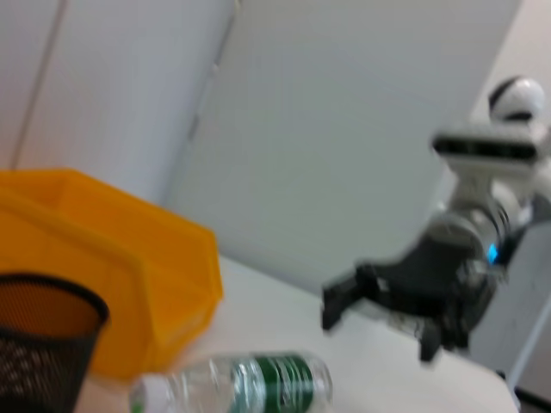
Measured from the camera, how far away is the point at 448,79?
0.777 meters

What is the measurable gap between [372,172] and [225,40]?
1.035 ft

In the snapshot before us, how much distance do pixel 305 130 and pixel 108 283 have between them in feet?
1.623

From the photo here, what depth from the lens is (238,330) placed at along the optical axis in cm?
61.9

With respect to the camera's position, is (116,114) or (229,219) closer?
(116,114)

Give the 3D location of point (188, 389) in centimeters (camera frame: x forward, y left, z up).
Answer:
(39.4, 6.1, -13.5)

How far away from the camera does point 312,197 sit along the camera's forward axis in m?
0.850

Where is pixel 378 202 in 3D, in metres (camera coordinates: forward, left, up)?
(0.825, -0.171, 0.010)

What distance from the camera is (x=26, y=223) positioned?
1.423 feet

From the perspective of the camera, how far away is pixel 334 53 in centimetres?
80.9

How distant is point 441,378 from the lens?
699 millimetres

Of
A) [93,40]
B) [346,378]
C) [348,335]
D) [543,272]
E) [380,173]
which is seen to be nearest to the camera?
[93,40]

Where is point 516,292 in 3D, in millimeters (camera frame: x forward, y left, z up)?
(1979, -921, -315)

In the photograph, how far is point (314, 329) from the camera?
0.703 meters

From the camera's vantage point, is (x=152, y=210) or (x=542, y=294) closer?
(x=152, y=210)

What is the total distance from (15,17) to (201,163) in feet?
1.577

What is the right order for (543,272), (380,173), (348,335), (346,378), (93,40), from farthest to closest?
(543,272) → (380,173) → (348,335) → (346,378) → (93,40)

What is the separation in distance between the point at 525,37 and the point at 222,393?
2546 mm

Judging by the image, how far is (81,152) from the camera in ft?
1.956

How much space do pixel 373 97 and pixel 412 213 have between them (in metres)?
0.190

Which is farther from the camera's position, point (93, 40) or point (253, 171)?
point (253, 171)

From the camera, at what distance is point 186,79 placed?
77.2 centimetres

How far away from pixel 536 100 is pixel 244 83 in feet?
5.089
